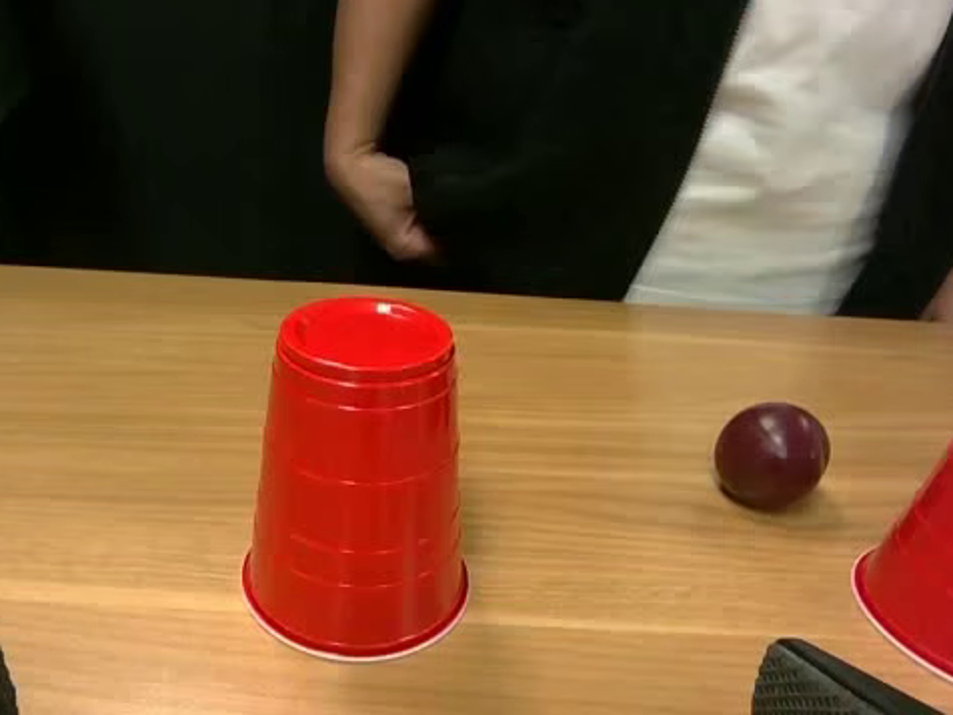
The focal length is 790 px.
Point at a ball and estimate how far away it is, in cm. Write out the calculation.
Pixel: (773, 447)
Opposite edges: (772, 403), (772, 509)
Span in pixels = 509 − 403 = 106 px
Physical span ≈ 5.1 cm
Depth = focal length × physical span ÷ span in pixels = 790 × 5.1 ÷ 106 = 38.0 cm
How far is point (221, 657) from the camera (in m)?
0.29
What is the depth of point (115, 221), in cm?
68.7
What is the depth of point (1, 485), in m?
0.37
